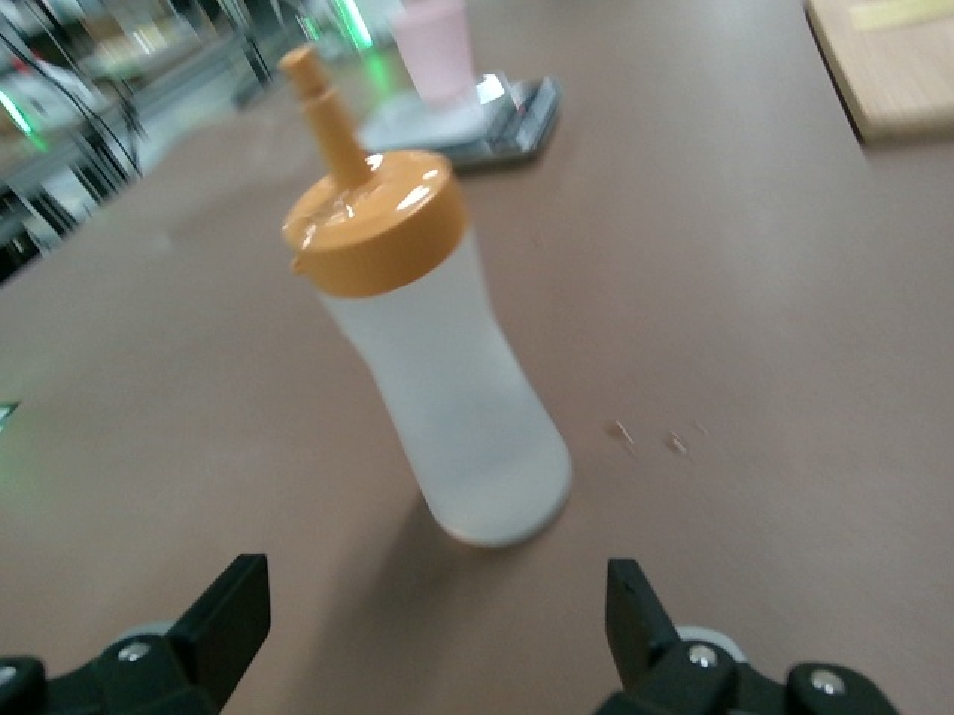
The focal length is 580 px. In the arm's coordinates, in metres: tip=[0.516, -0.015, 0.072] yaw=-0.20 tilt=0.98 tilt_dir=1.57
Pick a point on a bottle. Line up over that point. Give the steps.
Bottle: pixel (447, 389)
Spot straight below the gripper: (514, 669)
Offset right in the image ~ 0.013 m, ignoring height (the point only appears left of the landing spot because of the viewpoint)
Offset up in the image ~ 0.034 m
Image right, in the arm's axes = (cos(yaw), sin(yaw)) = (cos(-0.20), sin(-0.20)) = (0.980, -0.199)
Image up, in the arm's axes = (-sin(yaw), cos(yaw)) = (0.199, 0.980)
Move = offset right * image right + offset up * image up = 0.013 * (0.980, -0.199) + 0.034 * (0.199, 0.980) = (0.020, 0.031) m
Target = tip + move = (0.516, -0.015) + (0.020, 0.031) = (0.536, 0.016) m
Distance to move = sqrt(0.020**2 + 0.031**2) = 0.037 m
Lined up to begin with (within 0.02 m)? 0.037 >= 0.02, so no
